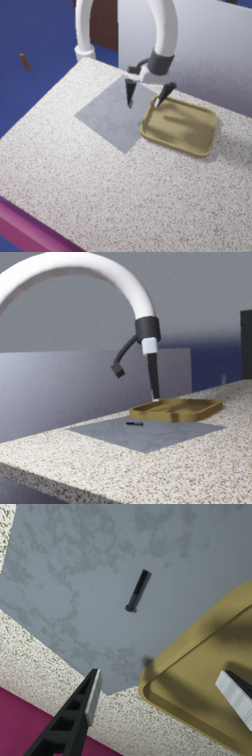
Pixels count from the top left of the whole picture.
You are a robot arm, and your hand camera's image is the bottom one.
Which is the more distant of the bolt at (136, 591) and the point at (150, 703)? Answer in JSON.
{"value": "point at (150, 703)"}
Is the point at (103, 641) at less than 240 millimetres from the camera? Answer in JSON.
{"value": true}
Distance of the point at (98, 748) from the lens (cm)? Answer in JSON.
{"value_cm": 41.4}
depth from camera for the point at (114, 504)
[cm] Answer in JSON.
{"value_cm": 9.3}
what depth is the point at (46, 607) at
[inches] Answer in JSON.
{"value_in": 6.4}
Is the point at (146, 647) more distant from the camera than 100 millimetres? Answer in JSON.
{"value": true}
